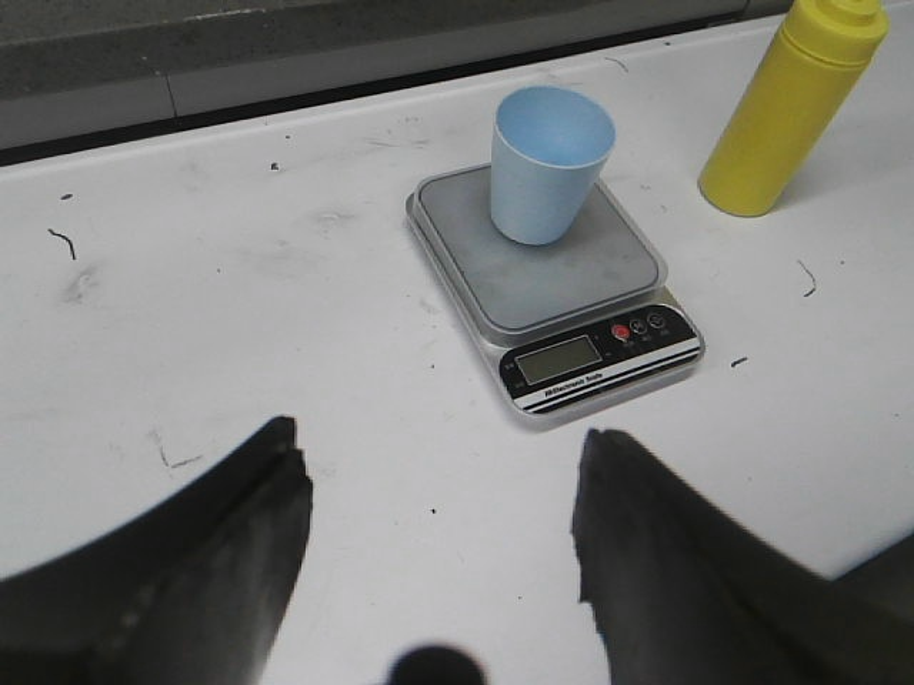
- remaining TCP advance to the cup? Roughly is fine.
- 37 cm
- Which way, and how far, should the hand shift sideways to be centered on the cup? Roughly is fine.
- right 7 cm
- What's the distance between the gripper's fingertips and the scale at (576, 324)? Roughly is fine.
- 35 cm
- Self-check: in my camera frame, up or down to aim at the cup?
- up
